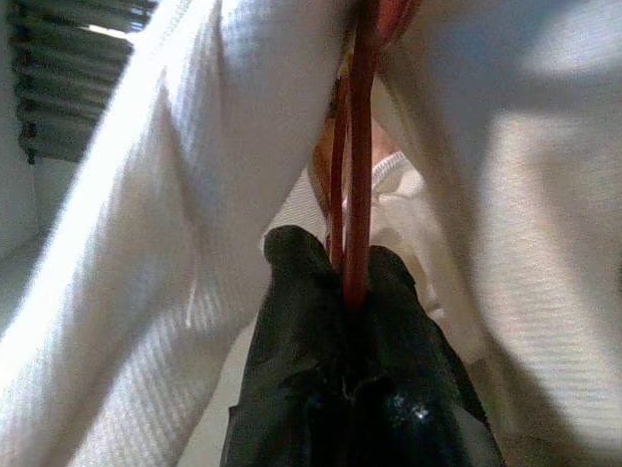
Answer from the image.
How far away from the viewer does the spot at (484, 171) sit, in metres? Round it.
0.08
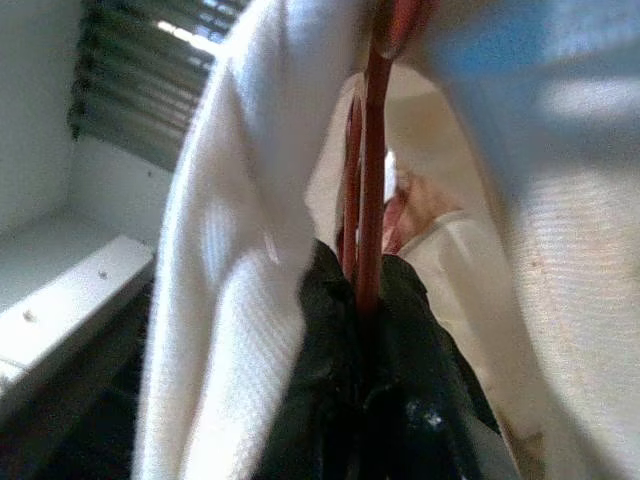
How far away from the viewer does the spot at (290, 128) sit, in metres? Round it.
0.06
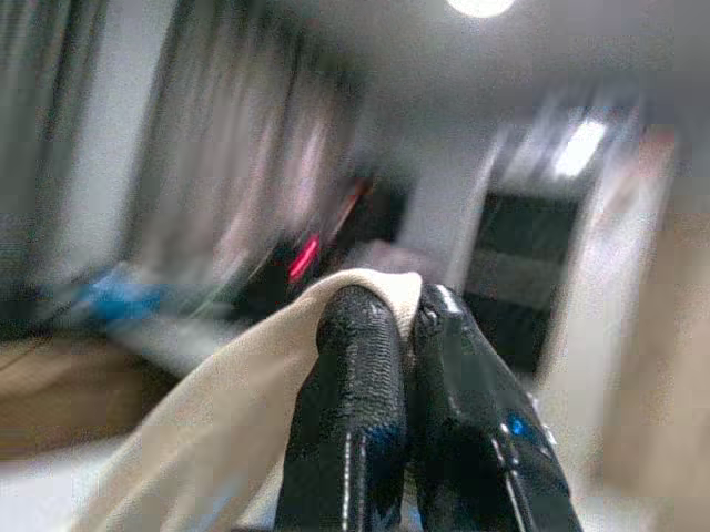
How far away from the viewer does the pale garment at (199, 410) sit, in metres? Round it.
0.11
